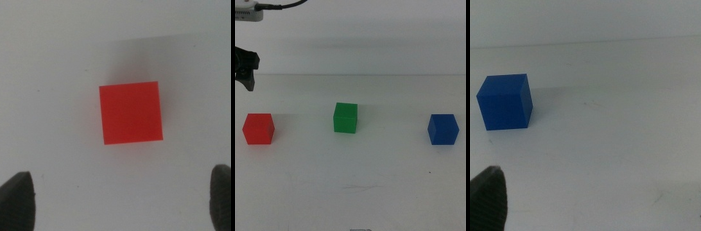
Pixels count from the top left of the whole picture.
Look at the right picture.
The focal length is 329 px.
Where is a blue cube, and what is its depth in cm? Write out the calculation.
Position in the image: (505, 100)
Edges: (503, 75), (506, 129)
Size in pixels = √((506 − 503)² + (129 − 75)²) = 54 px
True size ≈ 6.7 cm
Distance = focal length × true size ÷ size in pixels = 329 × 6.7 ÷ 54 = 40.8 cm
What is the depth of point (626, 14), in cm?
62.4
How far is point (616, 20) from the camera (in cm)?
63.0
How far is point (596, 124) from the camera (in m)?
0.406
